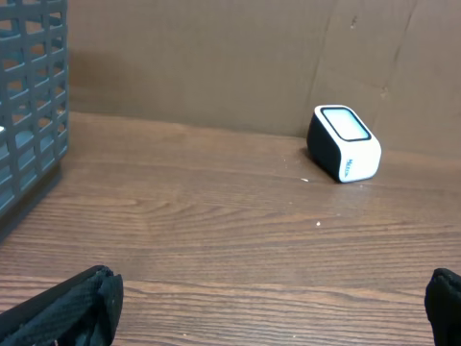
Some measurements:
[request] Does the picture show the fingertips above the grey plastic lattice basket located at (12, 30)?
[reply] no
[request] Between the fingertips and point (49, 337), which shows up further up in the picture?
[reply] the fingertips
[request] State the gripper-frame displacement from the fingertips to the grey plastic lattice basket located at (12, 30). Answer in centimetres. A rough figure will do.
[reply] left: 20cm, up: 7cm and forward: 20cm
